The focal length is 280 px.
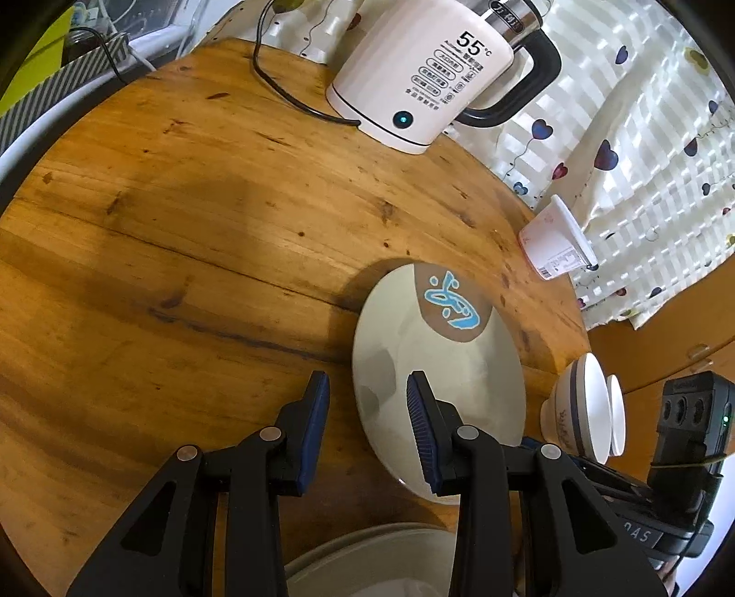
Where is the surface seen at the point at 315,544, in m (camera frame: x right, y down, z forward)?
(-0.023, 0.108, 0.094)

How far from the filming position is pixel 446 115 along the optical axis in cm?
24.0

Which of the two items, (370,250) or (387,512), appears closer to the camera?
(387,512)

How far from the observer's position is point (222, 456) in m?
0.064

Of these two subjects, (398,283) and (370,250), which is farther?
(370,250)

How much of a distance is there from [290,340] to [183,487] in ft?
0.290

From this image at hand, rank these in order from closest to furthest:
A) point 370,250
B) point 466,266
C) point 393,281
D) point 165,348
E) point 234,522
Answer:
point 234,522 → point 165,348 → point 393,281 → point 370,250 → point 466,266

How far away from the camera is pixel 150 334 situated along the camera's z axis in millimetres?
95

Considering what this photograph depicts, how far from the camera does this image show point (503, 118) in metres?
0.273

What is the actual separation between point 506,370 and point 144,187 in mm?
266

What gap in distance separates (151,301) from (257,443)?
3.27 inches

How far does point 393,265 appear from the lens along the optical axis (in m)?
0.190

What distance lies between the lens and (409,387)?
11.4 centimetres

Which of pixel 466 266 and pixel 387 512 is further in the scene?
pixel 466 266

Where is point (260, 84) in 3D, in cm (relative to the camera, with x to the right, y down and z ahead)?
(-10.6, -22.6, 20.4)

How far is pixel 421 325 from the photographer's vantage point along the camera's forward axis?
0.553ft

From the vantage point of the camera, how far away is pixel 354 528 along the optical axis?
0.106 meters

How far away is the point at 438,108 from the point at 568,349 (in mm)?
361

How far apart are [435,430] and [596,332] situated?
46.35 inches

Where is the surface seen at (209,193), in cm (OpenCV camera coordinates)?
(-9.0, -6.6, 13.5)

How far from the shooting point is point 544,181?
487 mm

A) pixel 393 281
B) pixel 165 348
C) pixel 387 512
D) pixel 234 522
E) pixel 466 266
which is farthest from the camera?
pixel 466 266

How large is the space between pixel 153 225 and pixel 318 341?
0.354 ft
